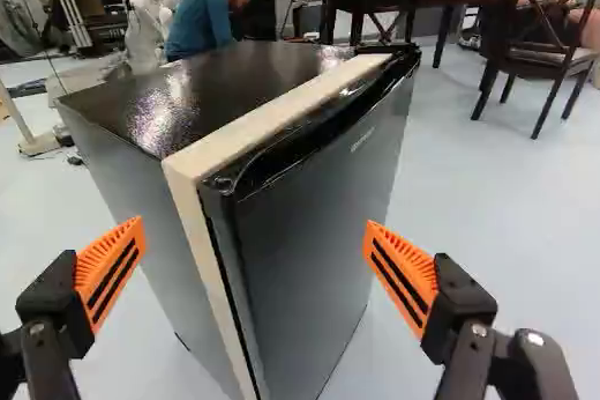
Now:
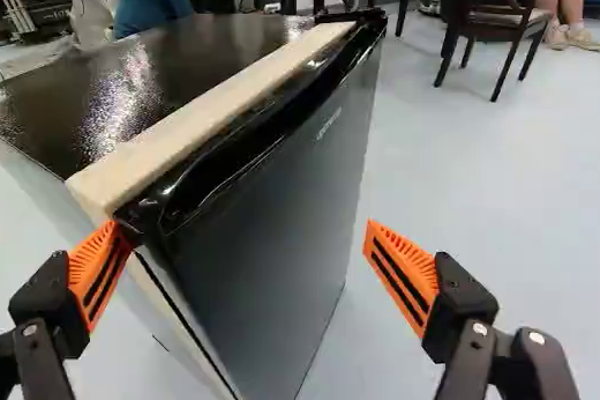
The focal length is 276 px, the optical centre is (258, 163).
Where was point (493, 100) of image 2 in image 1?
[533, 137]
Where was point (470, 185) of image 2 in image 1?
[504, 221]
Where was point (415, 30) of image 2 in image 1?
[454, 63]
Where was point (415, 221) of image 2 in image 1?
[443, 252]
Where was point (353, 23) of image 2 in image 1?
[389, 56]
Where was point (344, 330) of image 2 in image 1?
[362, 352]
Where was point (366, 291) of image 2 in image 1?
[387, 317]
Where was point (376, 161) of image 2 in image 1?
[405, 188]
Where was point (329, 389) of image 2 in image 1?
out of view
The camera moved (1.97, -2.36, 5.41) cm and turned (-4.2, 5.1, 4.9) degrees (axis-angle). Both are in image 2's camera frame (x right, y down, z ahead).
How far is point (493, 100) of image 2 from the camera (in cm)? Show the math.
In image 1: (533, 137)
Lens distortion: small
Without the rotation = (533, 137) rotated by (4.2, -5.1, -4.9) degrees = (487, 98)
Parallax in x = 487 − 493 = -6 px, too small to triangulate
Depth ≈ 165.1 cm
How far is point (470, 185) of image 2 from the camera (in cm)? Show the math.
In image 1: (504, 221)
Lens distortion: small
Without the rotation = (504, 221) rotated by (4.2, -5.1, -4.9) degrees = (464, 178)
Parallax in y = 178 − 185 = -7 px, too small to triangulate
Depth ≈ 116.2 cm
